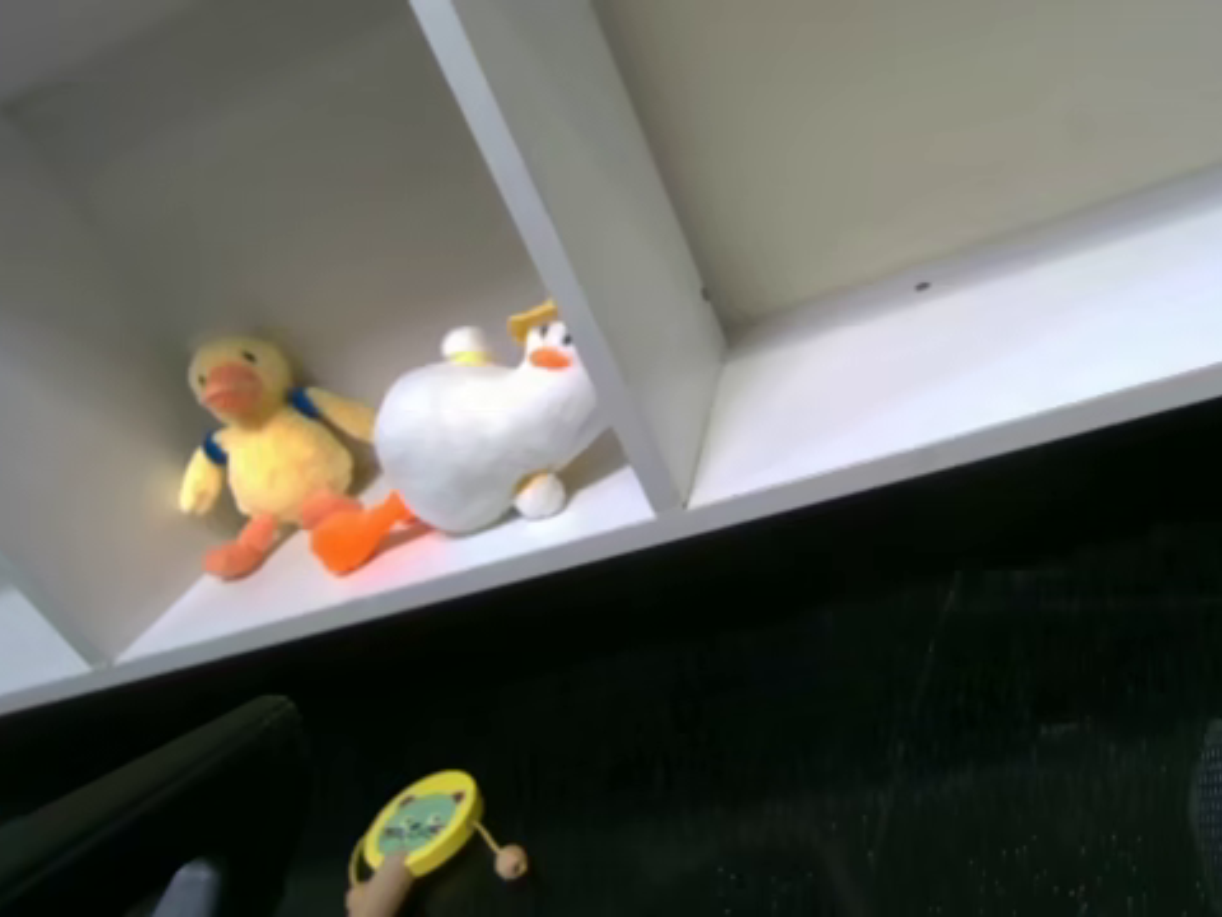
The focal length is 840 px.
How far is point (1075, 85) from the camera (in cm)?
41.9
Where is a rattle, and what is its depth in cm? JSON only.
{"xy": [423, 826], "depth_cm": 33.9}
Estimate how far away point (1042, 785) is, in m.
0.268
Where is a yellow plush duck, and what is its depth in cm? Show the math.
Location: (288, 462)
Edge pixels: (268, 550), (284, 357)
Apparent size = sqrt((284 - 268)**2 + (550 - 357)**2) = 194 px
Actual size ~ 10.7 cm
Distance from the camera = focal length * actual size / apparent size = 840 * 10.7 / 194 = 46.3 cm
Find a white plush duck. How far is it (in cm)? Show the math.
Location: (487, 424)
Edge pixels: (422, 368), (472, 528)
Apparent size = sqrt((472 - 422)**2 + (528 - 368)**2) = 168 px
Actual size ~ 7.3 cm
Distance from the camera = focal length * actual size / apparent size = 840 * 7.3 / 168 = 36.5 cm
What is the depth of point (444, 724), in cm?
42.0
